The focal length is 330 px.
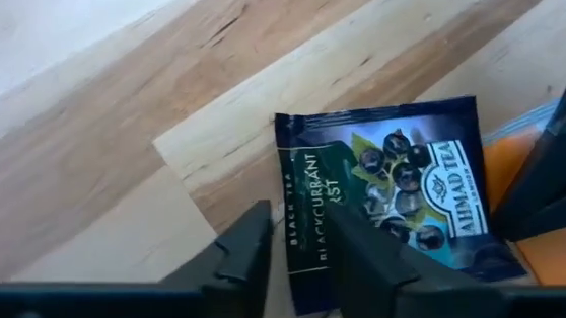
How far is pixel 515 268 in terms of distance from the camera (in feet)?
0.371

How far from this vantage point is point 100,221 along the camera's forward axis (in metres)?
0.101

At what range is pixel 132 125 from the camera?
0.360 feet

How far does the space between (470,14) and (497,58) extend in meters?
0.021

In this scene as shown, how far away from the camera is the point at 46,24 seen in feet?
0.376

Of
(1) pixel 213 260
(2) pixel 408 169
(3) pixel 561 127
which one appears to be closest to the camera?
(1) pixel 213 260

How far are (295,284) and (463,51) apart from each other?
111 millimetres

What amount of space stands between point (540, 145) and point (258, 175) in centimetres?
8.8

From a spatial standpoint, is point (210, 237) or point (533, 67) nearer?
point (210, 237)

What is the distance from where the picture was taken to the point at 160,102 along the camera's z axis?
4.44 inches

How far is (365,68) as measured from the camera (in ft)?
0.412

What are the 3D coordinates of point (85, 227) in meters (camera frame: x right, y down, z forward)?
(-0.062, 0.021, 0.100)

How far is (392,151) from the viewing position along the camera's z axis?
117 millimetres

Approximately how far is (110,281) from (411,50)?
134mm

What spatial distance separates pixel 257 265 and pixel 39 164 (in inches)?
3.26

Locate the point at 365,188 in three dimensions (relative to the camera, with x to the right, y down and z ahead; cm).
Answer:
(2.8, 1.0, 11.3)

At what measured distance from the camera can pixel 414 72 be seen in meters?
0.128

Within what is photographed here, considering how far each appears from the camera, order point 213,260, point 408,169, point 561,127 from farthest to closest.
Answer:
point 408,169 → point 561,127 → point 213,260

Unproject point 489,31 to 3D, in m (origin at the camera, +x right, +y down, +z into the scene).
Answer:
(0.084, -0.052, 0.136)

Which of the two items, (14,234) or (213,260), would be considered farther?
(14,234)

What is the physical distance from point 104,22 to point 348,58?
3.59 inches

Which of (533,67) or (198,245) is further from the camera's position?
(533,67)

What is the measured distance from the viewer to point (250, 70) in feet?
0.393
